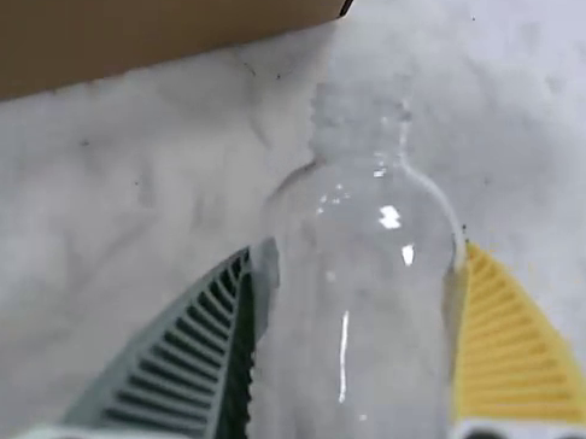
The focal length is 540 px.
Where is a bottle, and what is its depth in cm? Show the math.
Position in the image: (352, 362)
Opposite edges: (279, 271), (443, 283)
Apparent span = sqrt((443 - 279)^2 + (283 - 271)^2) = 164 px
True span: about 4.0 cm
Depth = focal length * true span / apparent span = 540 * 4.0 / 164 = 13.2 cm
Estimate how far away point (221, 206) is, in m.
0.173
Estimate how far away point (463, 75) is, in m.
0.214
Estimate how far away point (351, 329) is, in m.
0.125
